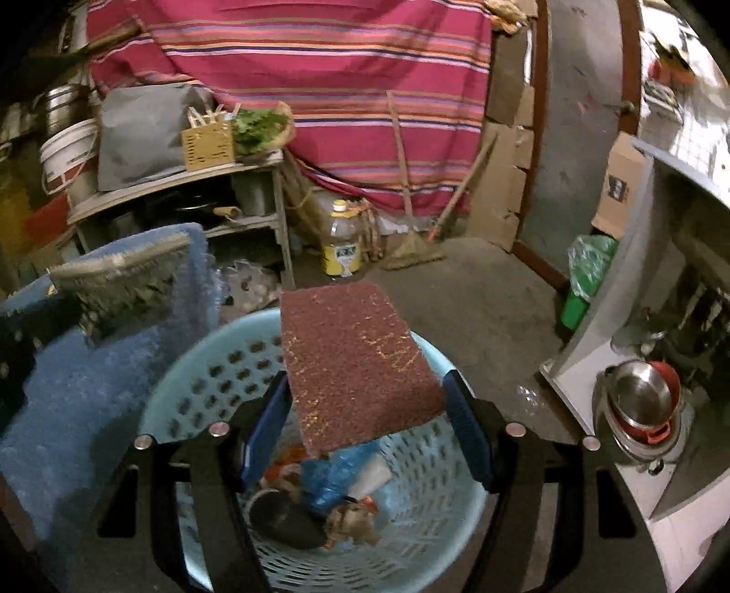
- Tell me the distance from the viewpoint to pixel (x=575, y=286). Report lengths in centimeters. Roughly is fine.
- 68 centimeters.
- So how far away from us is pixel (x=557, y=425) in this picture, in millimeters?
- 632 millimeters.
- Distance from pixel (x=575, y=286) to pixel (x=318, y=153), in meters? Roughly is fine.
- 1.09 meters.
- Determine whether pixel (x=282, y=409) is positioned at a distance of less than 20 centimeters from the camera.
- Yes.
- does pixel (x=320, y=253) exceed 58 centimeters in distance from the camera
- Yes.
